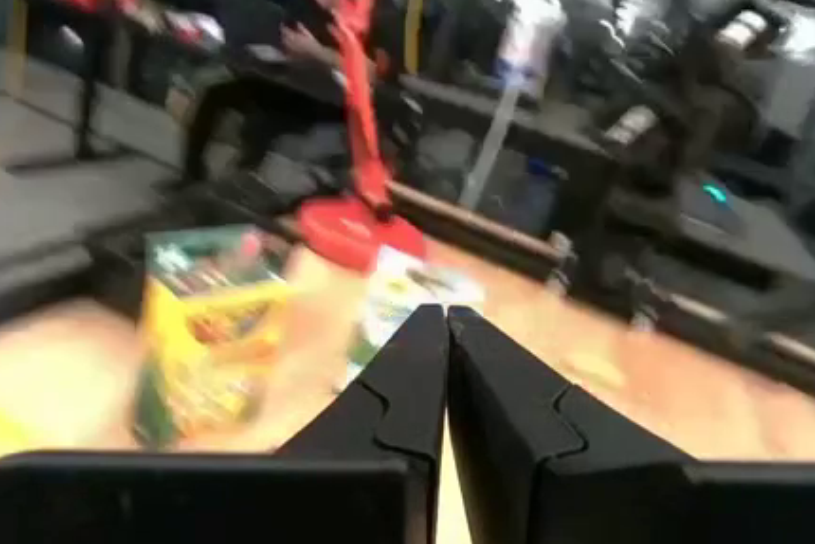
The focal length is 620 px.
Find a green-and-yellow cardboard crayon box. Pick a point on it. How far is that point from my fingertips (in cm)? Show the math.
Where the fingertips would meet: at (439, 332), depth ≈ 11.0 cm
Green-and-yellow cardboard crayon box: at (215, 296), depth ≈ 31.4 cm
Forward = object depth - fingertip depth = 31.4 - 11.0 = 20.4 cm
Right of the fingertips ≈ -9.6 cm
Down from the fingertips ≈ 1.8 cm
Straight-line distance = √(forward² + right² + down²) = √(20.4² + (-9.6)² + 1.8²) = 22.6 cm
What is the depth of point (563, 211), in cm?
108.6
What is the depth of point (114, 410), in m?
0.351
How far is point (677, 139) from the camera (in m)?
0.555
